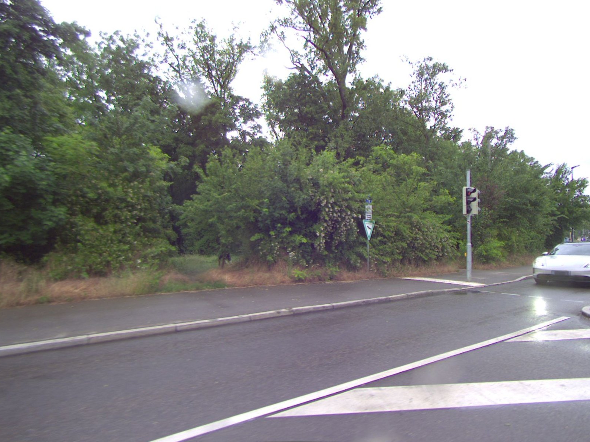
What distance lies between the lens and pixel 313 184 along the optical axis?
41.9ft

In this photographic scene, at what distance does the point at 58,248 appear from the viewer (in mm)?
10378

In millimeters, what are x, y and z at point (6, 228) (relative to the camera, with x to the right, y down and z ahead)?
(-7556, 177, 9586)

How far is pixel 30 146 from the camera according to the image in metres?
10.7

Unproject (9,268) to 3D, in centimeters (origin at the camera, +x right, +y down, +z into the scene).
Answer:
(-748, 119, 959)

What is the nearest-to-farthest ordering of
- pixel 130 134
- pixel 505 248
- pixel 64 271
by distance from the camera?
pixel 64 271
pixel 130 134
pixel 505 248

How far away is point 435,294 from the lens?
9277 millimetres

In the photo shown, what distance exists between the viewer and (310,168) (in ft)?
40.8

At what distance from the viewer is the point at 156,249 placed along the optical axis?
11.5 m

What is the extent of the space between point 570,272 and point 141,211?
13616mm

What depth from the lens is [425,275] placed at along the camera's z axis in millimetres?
13607

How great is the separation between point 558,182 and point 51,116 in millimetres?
38198

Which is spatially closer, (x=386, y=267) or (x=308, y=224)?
(x=308, y=224)

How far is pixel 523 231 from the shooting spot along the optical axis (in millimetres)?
22570

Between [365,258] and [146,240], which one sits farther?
[365,258]

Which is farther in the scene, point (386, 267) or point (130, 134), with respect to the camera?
point (386, 267)

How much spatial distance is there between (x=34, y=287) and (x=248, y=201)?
5.93 meters

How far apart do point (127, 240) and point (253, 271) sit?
3.95 m

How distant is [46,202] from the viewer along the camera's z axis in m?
9.82

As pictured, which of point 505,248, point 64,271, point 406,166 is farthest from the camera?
point 505,248

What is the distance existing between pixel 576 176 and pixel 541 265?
27.9 meters

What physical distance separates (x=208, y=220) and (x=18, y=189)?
474 cm

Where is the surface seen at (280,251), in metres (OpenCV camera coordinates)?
(-0.48, 1.02, 12.52)
